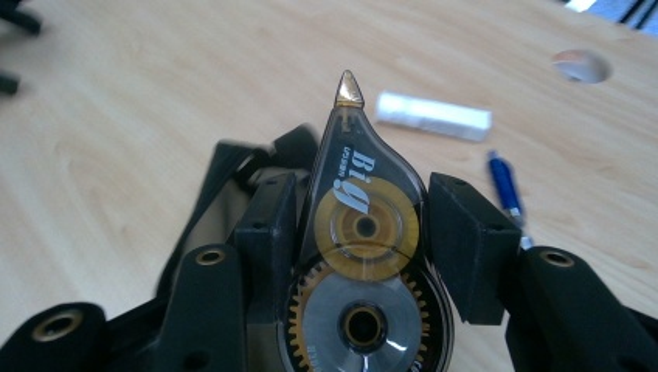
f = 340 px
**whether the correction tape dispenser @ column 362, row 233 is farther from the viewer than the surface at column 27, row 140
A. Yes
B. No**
B

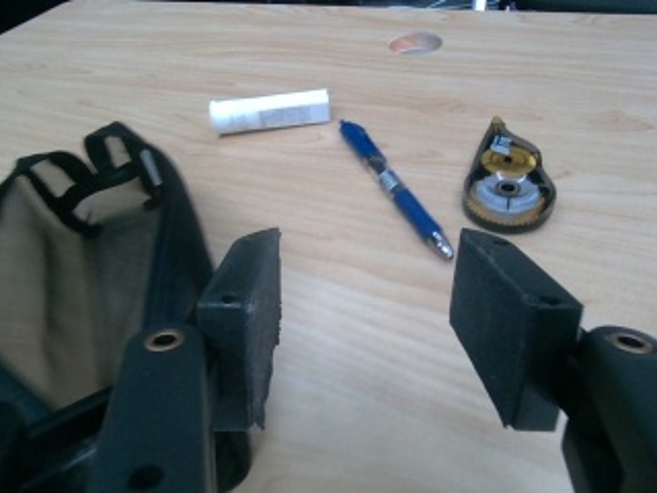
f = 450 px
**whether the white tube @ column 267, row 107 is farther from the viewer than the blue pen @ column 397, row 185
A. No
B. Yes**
B

